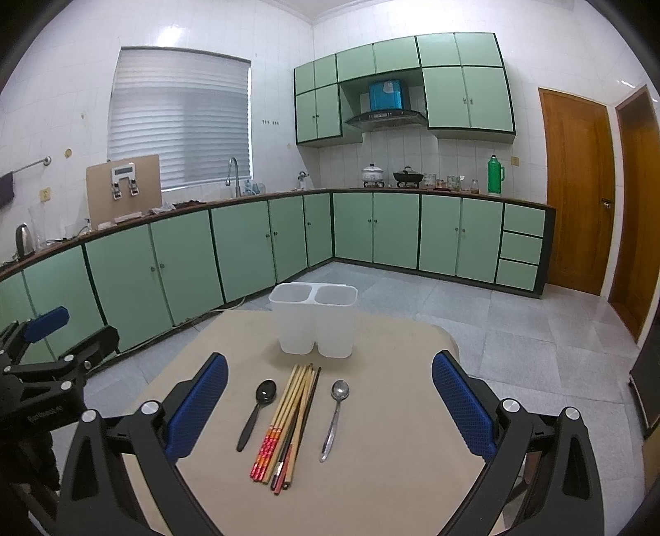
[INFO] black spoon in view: True.
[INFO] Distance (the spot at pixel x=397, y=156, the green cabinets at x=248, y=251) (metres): 1.9
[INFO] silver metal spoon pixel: x=335, y=417
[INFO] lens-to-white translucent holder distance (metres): 0.5
